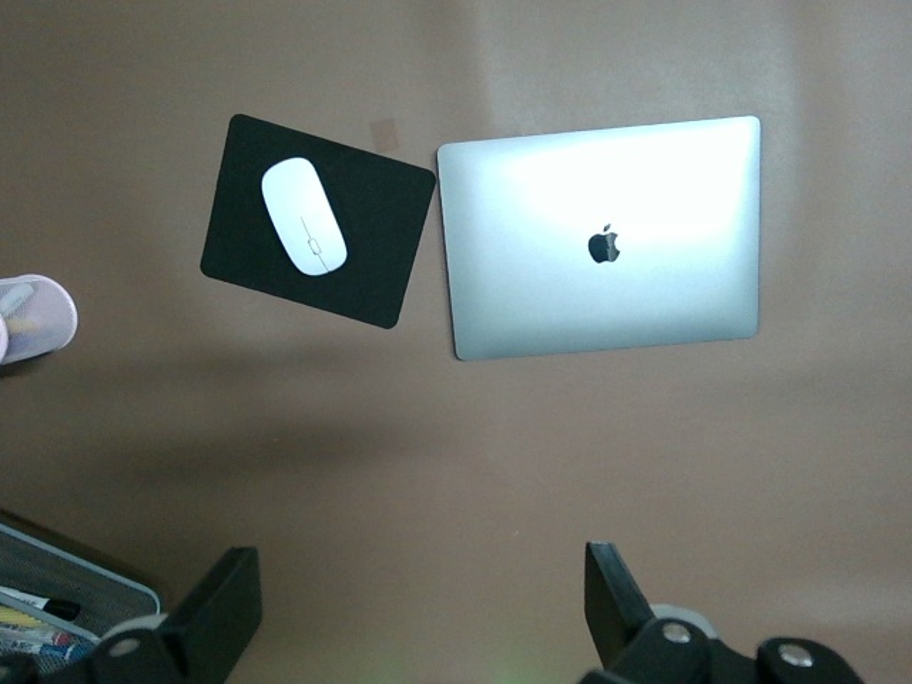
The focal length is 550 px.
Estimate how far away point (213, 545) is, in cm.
61.7
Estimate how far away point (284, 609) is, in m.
0.631
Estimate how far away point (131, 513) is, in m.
0.612
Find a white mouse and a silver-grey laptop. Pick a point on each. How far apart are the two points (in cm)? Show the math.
White mouse: at (299, 207), depth ≈ 52.0 cm
Silver-grey laptop: at (593, 241), depth ≈ 53.5 cm
Offset in the image plane ≈ 28.2 cm
Depth offset = 53.5 - 52.0 = 1.5 cm
Distance = sqrt(offset in the image plane^2 + depth offset^2) = sqrt(28.2^2 + 1.5^2) = 28.2 cm
